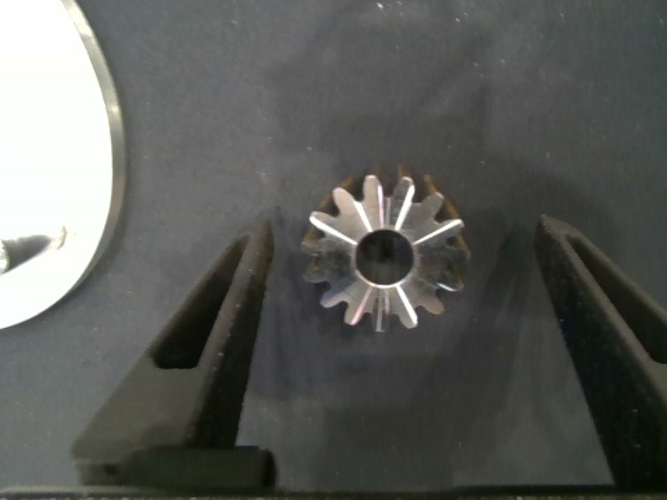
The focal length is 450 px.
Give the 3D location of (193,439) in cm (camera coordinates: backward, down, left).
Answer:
(-6.9, 2.9, 2.1)

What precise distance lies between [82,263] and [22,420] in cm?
8.2

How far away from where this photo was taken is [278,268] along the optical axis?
0.478ft

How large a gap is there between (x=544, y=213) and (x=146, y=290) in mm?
129

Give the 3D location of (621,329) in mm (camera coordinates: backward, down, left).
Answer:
(-79, 15, -53)

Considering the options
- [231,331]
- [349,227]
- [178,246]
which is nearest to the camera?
[231,331]

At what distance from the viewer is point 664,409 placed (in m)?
0.065

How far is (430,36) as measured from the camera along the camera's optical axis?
4.64 inches

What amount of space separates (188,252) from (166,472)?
0.092 meters

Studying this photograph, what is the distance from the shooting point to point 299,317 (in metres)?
0.151

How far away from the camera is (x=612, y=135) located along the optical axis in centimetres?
12.0

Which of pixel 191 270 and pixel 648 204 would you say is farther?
pixel 191 270

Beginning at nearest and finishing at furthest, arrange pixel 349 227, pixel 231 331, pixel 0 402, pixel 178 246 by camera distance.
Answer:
pixel 231 331 → pixel 349 227 → pixel 178 246 → pixel 0 402

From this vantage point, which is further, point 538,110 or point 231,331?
point 538,110

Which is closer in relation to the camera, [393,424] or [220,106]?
[220,106]

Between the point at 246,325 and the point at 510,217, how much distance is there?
83 millimetres

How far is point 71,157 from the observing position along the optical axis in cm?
13.2

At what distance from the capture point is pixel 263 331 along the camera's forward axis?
0.504 feet

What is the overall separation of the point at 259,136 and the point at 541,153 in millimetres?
81

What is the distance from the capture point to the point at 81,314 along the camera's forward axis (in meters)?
0.160

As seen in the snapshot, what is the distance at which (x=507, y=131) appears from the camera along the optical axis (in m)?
0.123

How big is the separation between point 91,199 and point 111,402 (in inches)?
3.21

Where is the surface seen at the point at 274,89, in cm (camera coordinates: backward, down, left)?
(-12.7, -4.5, 1.6)
